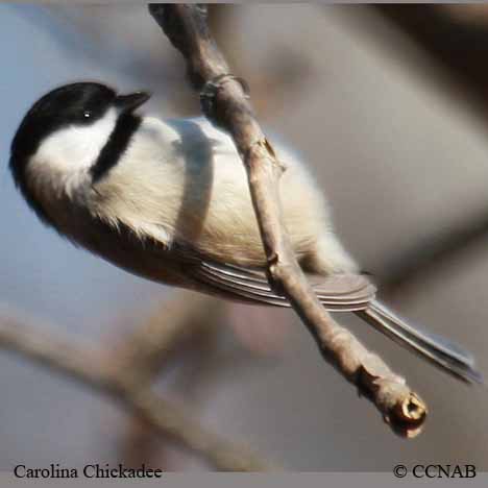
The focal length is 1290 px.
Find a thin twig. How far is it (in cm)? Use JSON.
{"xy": [271, 217], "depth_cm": 28.6}
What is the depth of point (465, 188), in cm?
34.1
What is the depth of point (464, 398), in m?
0.327
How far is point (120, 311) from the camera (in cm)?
34.3
